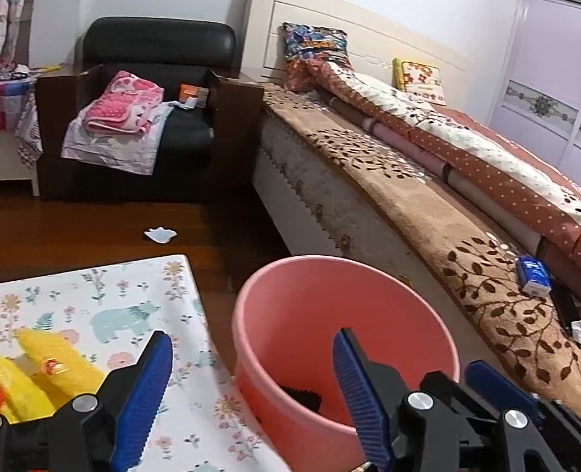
Q1. Which is farther away in this picture, the spot at pixel (33, 352) or the spot at pixel (162, 107)? Answer in JSON.
A1. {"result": "spot at pixel (162, 107)"}

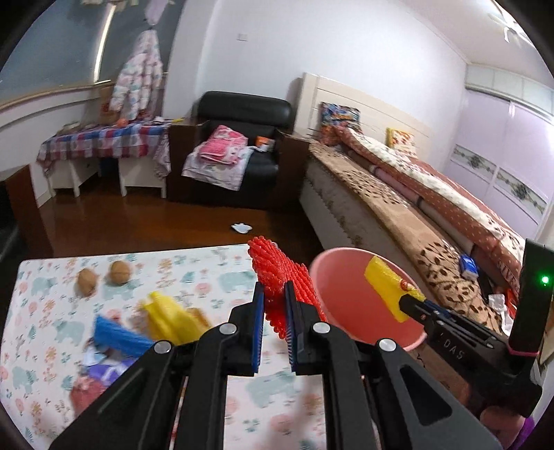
Q2. Which is farther away in this picture, the spot at pixel (344, 68) or the spot at pixel (247, 153)? Answer in JSON.
A2. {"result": "spot at pixel (344, 68)"}

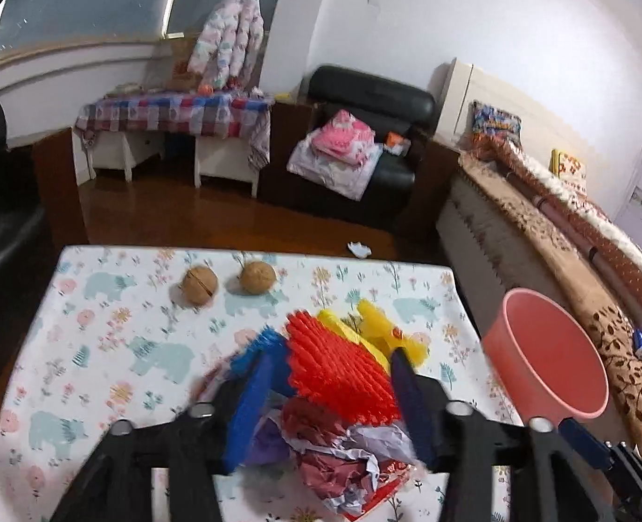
Q3. Which is farther away in this picture, the spot at pixel (555, 388) or the spot at pixel (370, 344)? Answer in JSON.
A3. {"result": "spot at pixel (555, 388)"}

